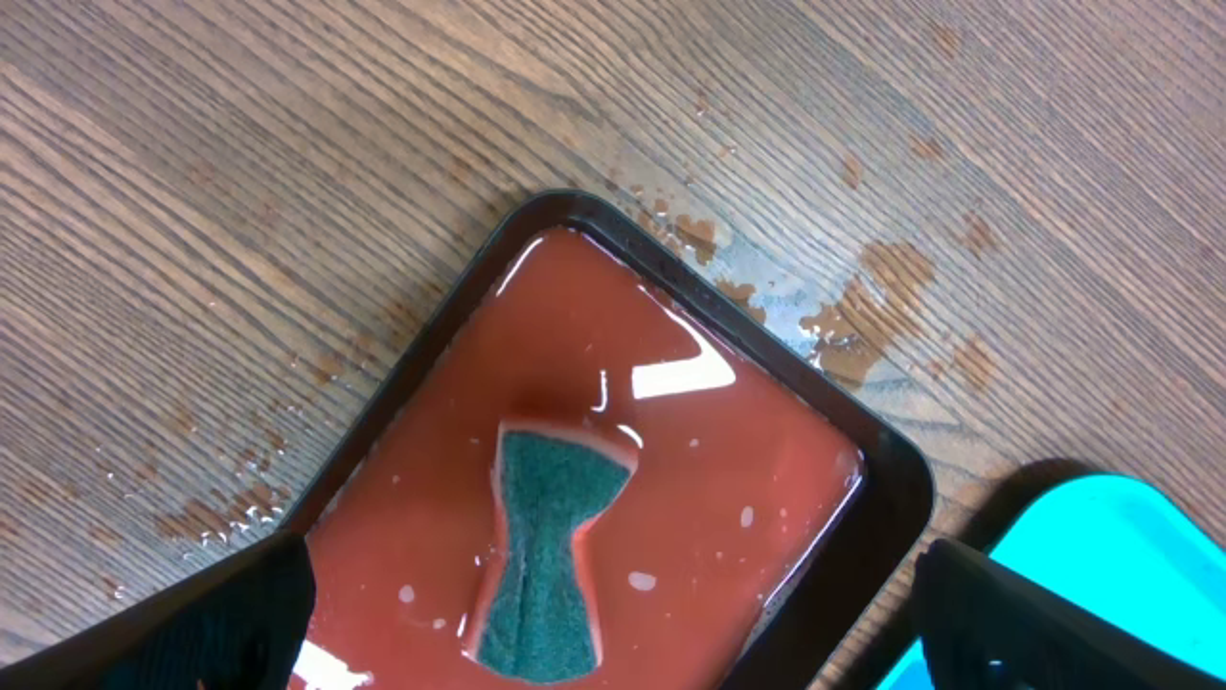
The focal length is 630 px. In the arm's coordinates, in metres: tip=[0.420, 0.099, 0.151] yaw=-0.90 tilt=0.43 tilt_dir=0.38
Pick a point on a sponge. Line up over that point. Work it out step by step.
Sponge: pixel (564, 470)
Where the gripper would land: (561, 411)
Offset right in the picture ≈ -0.001 m
Offset up in the picture ≈ -0.017 m
Picture right, in the arm's axes = (cos(yaw), sin(yaw)) = (cos(-0.90), sin(-0.90)) = (0.622, -0.783)
Picture up, in the arm's axes = (-sin(yaw), cos(yaw)) = (0.783, 0.622)
Move = offset right * picture right + offset up * picture up = -0.001 * (0.622, -0.783) + (-0.017) * (0.783, 0.622) = (-0.014, -0.010) m
Goal = tip + move = (0.420, 0.099) + (-0.014, -0.010) = (0.406, 0.089) m
Length of the move = sqrt((-0.014)^2 + (-0.010)^2) = 0.017 m
Lined up already (within 0.02 m)? 0.017 < 0.02, so yes
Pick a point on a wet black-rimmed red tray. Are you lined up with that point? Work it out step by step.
Wet black-rimmed red tray: pixel (857, 554)
Where the gripper would land: (561, 411)
Offset right in the picture ≈ 0.120 m
Offset up in the picture ≈ -0.058 m
Picture right, in the arm's axes = (cos(yaw), sin(yaw)) = (cos(-0.90), sin(-0.90)) = (0.622, -0.783)
Picture up, in the arm's axes = (-sin(yaw), cos(yaw)) = (0.783, 0.622)
Move = offset right * picture right + offset up * picture up = 0.120 * (0.622, -0.783) + (-0.058) * (0.783, 0.622) = (0.029, -0.130) m
Goal = tip + move = (0.420, 0.099) + (0.029, -0.130) = (0.449, -0.031) m
Length of the move = sqrt(0.029^2 + (-0.130)^2) = 0.133 m
Lined up (within 0.02 m)? 0.133 >= 0.02, so no
